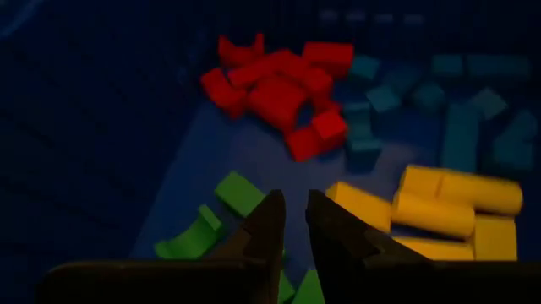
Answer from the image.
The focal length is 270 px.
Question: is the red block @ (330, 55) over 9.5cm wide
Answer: no

